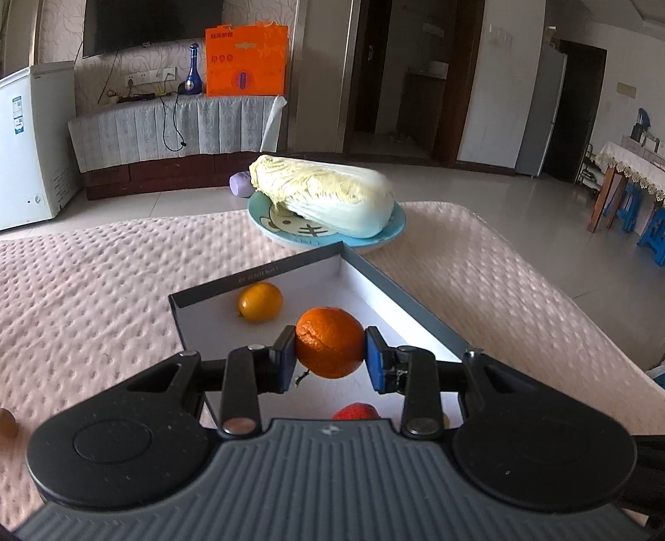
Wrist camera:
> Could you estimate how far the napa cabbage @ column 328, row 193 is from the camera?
Approximately 35.2 centimetres
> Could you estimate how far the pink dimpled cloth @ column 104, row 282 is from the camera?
Approximately 27.6 centimetres
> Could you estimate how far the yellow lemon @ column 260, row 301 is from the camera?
Approximately 24.7 centimetres
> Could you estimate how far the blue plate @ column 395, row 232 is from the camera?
Approximately 36.5 centimetres
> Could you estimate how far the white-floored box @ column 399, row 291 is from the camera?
Approximately 25.6 centimetres
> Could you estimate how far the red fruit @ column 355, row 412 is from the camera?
Approximately 16.8 centimetres
